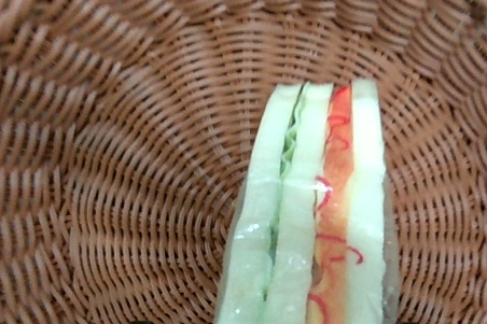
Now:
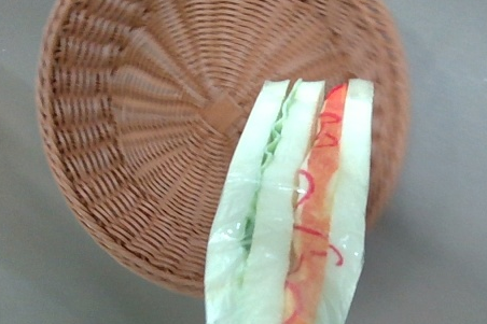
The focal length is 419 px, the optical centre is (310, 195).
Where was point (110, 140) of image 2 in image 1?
[55, 240]
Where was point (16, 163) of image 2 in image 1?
out of view
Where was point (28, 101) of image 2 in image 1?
out of view
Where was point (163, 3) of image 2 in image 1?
[190, 37]
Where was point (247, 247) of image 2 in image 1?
moved
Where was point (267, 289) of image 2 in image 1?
moved
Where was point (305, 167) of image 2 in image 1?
moved
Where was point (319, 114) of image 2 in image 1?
moved
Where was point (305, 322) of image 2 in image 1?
moved
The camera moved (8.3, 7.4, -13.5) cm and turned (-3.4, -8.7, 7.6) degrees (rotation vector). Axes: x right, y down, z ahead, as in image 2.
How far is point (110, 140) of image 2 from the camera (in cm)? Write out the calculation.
Same point in image 1: (55, 240)
Lens distortion: small
Without the rotation = (55, 240) rotated by (3.4, 8.7, -7.6) degrees = (142, 239)
Parallax in y = 239 − 140 = 99 px
Pixels from centre = 239 − 195 = 44 px
Depth = (focal length × move down − pixels from centre × move ahead) ÷ parallax = (419 × 7.4 − 44 × (-13.5)) ÷ 99 = (3100.6 − (-594)) ÷ 99 = 3694.6 ÷ 99 = 37.3 cm
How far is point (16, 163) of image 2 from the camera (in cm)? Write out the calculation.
Same point in image 1: out of view, so can't triangulate
Estimated depth ≈ 40.9 cm
